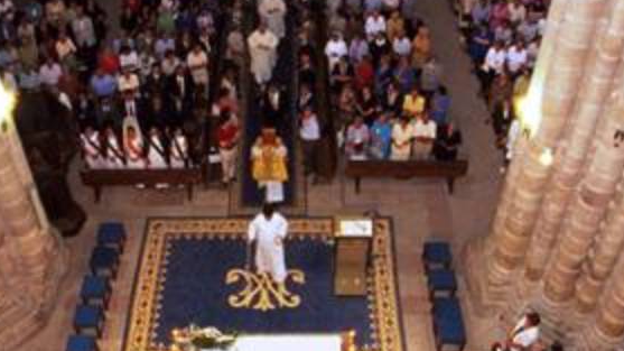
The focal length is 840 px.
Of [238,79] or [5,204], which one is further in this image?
[238,79]

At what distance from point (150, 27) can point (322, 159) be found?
5.06 metres

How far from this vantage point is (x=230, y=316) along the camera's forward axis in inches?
516

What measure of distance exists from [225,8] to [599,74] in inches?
411

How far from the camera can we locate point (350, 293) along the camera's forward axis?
13.5m

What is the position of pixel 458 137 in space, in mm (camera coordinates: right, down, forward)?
(2530, -638, 14977)

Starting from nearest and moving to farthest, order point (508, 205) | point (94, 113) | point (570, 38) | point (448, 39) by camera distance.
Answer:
point (570, 38) → point (508, 205) → point (94, 113) → point (448, 39)

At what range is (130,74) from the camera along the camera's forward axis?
15.8 meters

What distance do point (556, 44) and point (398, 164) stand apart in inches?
199

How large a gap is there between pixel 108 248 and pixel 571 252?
7157mm

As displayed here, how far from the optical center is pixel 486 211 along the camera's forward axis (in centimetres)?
1509

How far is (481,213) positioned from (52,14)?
9.71 meters

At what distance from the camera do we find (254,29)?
1888 centimetres

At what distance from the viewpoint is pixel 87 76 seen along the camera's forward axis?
17.4 m

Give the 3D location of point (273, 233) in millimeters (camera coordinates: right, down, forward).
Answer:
(-585, 888, 12697)

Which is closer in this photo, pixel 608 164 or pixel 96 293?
pixel 608 164

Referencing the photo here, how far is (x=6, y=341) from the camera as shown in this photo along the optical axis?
12262mm

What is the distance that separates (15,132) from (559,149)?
743cm

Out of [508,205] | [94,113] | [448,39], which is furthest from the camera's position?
[448,39]

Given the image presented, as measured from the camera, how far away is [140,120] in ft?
50.0

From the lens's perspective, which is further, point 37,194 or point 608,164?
point 37,194

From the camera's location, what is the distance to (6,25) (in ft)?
57.5

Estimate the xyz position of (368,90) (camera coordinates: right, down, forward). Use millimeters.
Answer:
(999, -1530, 15669)
